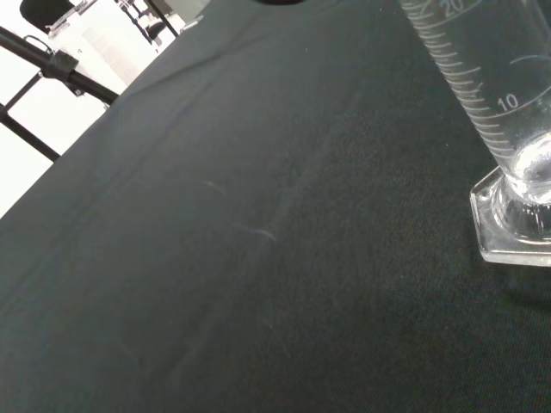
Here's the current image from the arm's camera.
Question: Identify the one closer to the camera: the spot at [44, 215] or the spot at [270, 155].
Answer: It's the spot at [270, 155].

Question: Along the viewing direction, how far away is the cloth at [215, 258]? Answer in cm.
Answer: Close to 26.7 centimeters.

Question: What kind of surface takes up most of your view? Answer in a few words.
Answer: A dark, slightly creased surface

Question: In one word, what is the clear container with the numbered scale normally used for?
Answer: Measuring

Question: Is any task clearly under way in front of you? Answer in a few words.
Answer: No, nothing clearly under way

